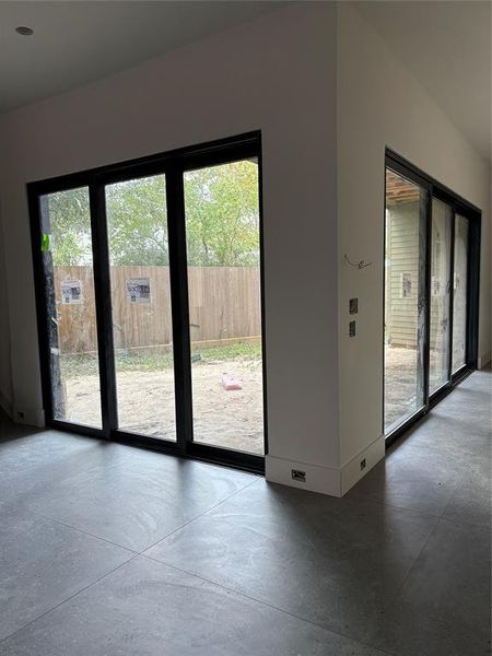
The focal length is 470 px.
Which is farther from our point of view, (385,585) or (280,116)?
(280,116)

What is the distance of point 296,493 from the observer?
9.68 ft

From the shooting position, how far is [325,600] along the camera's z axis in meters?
1.98

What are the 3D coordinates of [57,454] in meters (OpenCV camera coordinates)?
(-1.51, 1.01, 3.79)

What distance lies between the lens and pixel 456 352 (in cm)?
614

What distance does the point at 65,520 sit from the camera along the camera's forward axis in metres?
2.71

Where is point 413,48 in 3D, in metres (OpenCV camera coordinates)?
(1.18, -1.96, 3.33)

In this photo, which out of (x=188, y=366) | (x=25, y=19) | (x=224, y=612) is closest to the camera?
(x=224, y=612)

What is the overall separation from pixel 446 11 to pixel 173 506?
3.44 meters

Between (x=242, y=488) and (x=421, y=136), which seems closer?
(x=242, y=488)

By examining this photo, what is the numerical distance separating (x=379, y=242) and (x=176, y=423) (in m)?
2.04

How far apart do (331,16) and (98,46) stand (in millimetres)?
1552

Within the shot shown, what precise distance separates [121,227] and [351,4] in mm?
2231

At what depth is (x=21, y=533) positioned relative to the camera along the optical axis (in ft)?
8.51

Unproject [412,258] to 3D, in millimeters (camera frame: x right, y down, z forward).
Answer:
(1513, -630, 4305)

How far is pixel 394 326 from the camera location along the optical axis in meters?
4.00

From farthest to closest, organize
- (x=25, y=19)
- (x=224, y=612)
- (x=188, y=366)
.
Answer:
(x=188, y=366) > (x=25, y=19) > (x=224, y=612)

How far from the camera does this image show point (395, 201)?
3850mm

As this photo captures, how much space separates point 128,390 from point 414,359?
8.62 ft

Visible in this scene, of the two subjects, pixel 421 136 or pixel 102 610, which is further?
pixel 421 136

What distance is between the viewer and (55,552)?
2.40 meters

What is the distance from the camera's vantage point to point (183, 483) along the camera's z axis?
3.15 metres

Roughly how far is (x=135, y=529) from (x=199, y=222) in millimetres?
2073
